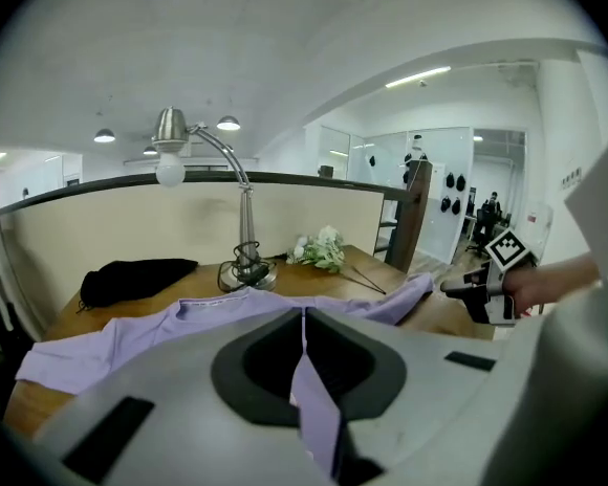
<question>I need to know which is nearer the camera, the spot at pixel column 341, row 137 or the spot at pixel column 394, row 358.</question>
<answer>The spot at pixel column 394, row 358.</answer>
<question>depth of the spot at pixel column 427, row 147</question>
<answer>Approx. 220 cm.</answer>
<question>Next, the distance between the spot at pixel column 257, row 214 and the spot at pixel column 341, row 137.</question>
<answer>Approx. 379 cm.</answer>
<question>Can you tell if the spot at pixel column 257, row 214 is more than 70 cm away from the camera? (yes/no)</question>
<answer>No.</answer>
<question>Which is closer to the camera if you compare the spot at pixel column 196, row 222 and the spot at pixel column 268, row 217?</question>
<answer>The spot at pixel column 196, row 222.</answer>
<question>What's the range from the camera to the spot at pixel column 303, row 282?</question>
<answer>Approx. 43 cm.</answer>
